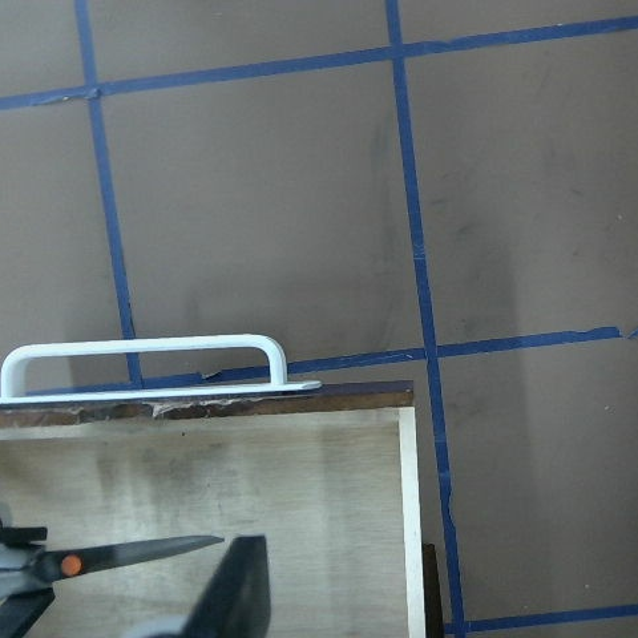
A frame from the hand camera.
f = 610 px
Robot: what's my move to the handle at (13, 366) in my own frame, on all axes? No need to be exact.
Answer:
The move is 24cm to the left, 1cm up and 20cm forward.
